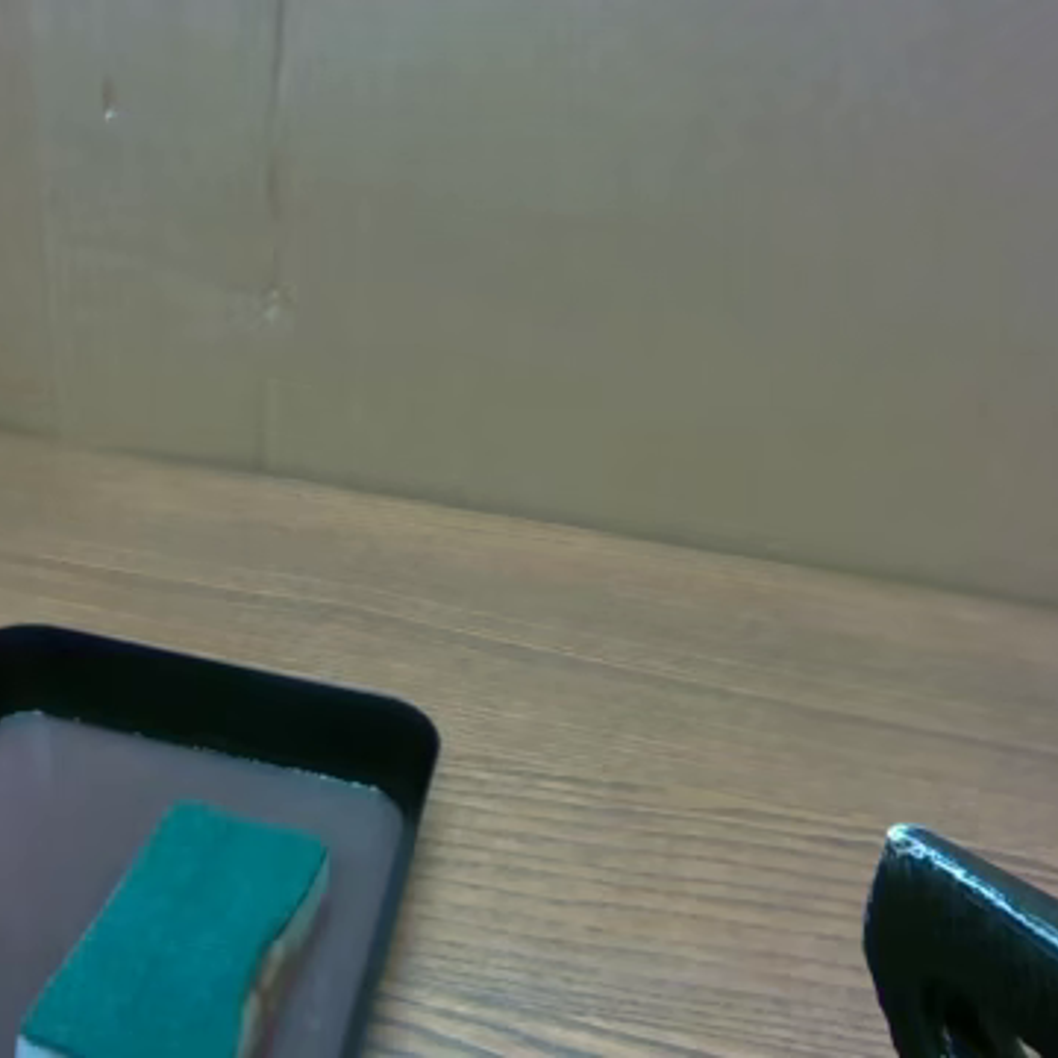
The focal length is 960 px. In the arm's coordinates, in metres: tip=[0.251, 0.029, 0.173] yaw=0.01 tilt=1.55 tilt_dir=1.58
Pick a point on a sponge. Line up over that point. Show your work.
Sponge: pixel (174, 938)
Spot straight below the gripper: below the picture
Gap right in the picture ≈ -0.048 m
Gap up in the picture ≈ 0.120 m
Picture right, in the arm's axes = (cos(yaw), sin(yaw)) = (cos(0.01), sin(0.01)) = (1.000, 0.010)
Picture up, in the arm's axes = (-sin(yaw), cos(yaw)) = (-0.010, 1.000)
Move = gap right × picture right + gap up × picture up = -0.048 × (1.000, 0.010) + 0.120 × (-0.010, 1.000) = (-0.049, 0.120) m
New position = tip + move = (0.251, 0.029) + (-0.049, 0.120) = (0.202, 0.149) m
Distance to move = √((-0.049)² + 0.120²) = 0.130 m
Lined up before the move (within 0.02 m)? 0.130 ≥ 0.02, so no
